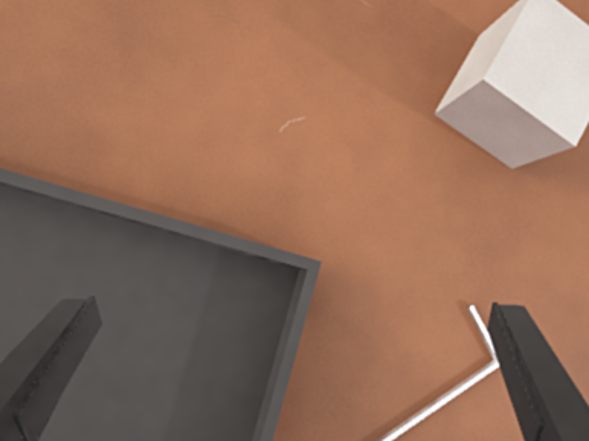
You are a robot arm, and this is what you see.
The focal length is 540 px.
| measured depth of the hex key at [437, 402] (cm) | 19.4 |
| farther from lens, the surface at [472, 16] or the cube at [530, 81] | surface at [472, 16] |
| 3D distance between the cube at [530, 81] and the hex key at [437, 402] (cm) | 11.6 |
| camera range to the surface at [577, 189] (cm) | 21.4 |
| the surface at [316, 319] camera depth (cm) | 19.3 |
| Euclidean distance the surface at [316, 319] to the surface at [463, 334] (cm) | 5.7 |
